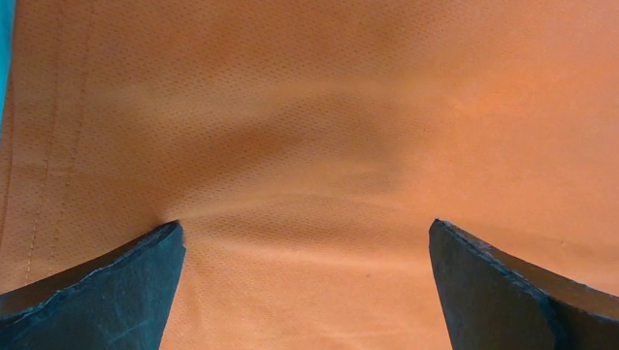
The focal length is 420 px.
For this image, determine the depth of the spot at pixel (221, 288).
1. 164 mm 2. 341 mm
1.

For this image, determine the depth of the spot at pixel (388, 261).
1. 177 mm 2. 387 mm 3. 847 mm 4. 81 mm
1.

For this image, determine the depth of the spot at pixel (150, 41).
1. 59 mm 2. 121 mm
2.

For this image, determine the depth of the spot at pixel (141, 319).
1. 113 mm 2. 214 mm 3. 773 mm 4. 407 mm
1.

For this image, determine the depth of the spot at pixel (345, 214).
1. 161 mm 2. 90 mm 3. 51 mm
1.

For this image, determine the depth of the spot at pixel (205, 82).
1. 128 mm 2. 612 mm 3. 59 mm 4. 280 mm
1.

